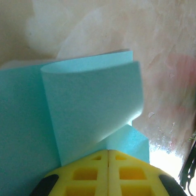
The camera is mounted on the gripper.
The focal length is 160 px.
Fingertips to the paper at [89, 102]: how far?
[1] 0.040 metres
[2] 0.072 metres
[1]

